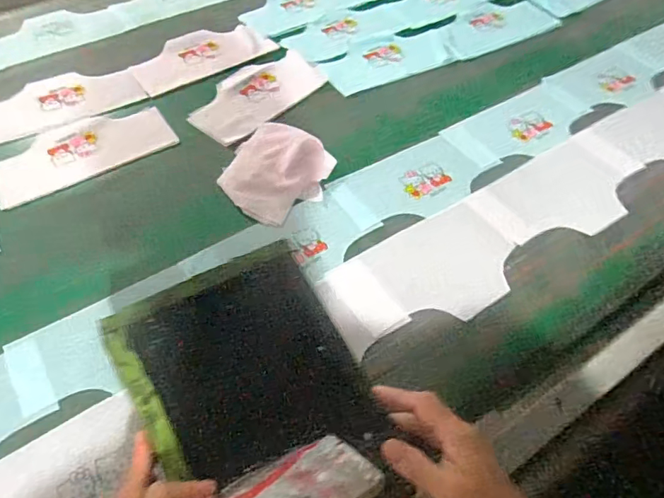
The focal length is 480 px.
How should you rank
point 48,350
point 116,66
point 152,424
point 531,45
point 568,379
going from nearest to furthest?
point 152,424, point 48,350, point 568,379, point 116,66, point 531,45

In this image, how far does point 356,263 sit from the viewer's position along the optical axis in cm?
69.3

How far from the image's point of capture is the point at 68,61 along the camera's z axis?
0.90 meters

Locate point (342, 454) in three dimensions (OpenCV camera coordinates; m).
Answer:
(0.009, 0.199, 0.474)

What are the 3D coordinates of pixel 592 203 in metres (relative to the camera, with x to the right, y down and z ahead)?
(0.400, -0.071, 0.795)

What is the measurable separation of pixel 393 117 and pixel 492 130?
0.17 metres

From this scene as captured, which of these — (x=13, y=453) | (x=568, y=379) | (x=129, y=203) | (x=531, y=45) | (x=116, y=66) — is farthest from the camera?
(x=531, y=45)

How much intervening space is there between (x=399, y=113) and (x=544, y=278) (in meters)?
0.38

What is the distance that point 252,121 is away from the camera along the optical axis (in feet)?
2.77

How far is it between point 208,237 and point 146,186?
15.2cm

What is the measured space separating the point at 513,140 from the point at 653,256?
279mm

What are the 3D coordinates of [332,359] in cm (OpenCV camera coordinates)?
(-0.1, 12.4, 54.9)

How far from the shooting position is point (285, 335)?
553mm

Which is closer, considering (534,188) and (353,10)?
(534,188)

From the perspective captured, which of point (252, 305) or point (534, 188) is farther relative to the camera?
point (534, 188)

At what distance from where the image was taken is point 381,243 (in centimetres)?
72.1

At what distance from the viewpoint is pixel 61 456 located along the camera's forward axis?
1.648 ft

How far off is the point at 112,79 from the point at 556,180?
81.1 cm

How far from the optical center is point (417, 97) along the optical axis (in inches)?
35.95

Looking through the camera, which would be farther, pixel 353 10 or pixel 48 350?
pixel 353 10

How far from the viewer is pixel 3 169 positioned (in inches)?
29.15

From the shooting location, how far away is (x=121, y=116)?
2.748 ft

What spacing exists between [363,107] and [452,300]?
410 millimetres
